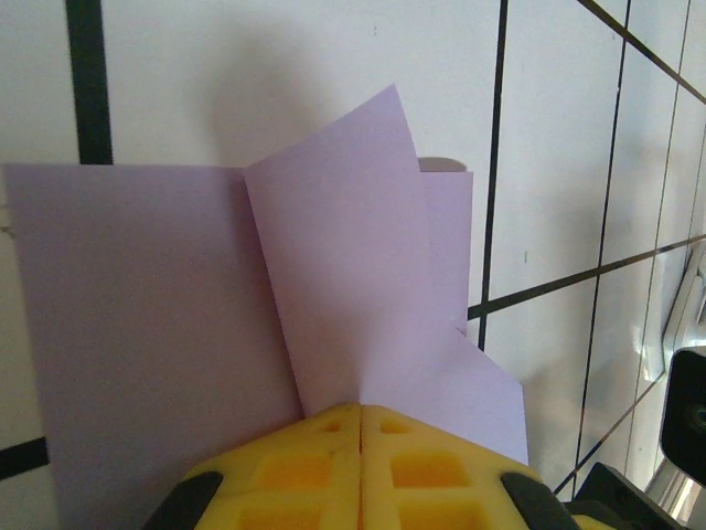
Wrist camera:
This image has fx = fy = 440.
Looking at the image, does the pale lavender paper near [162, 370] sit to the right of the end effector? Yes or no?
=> No.
